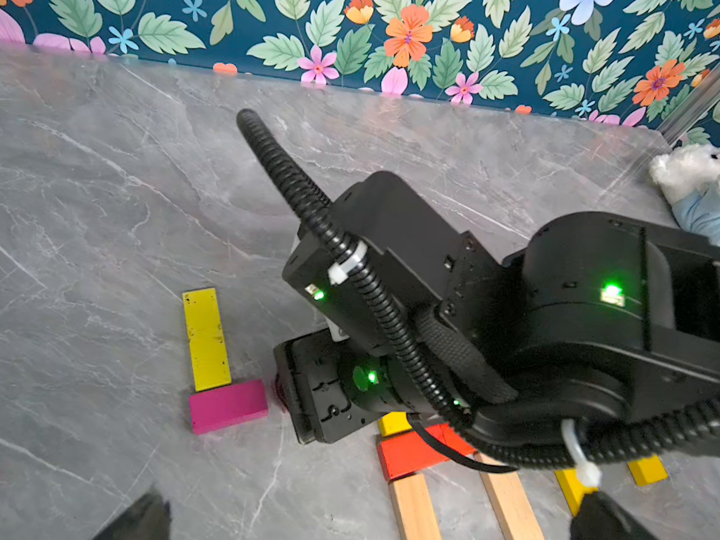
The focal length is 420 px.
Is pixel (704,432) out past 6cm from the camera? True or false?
true
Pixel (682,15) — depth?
From the lens, pixel (682,15) is about 62.1cm away.
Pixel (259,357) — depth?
The distance between the camera and pixel (259,357) comes out to 39.1cm.
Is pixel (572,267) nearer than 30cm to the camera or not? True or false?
true
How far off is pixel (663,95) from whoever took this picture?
By my estimate, pixel (663,95) is 73.7cm from the camera.
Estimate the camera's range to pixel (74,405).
The distance between the lens and pixel (74,405) is 34.0cm.
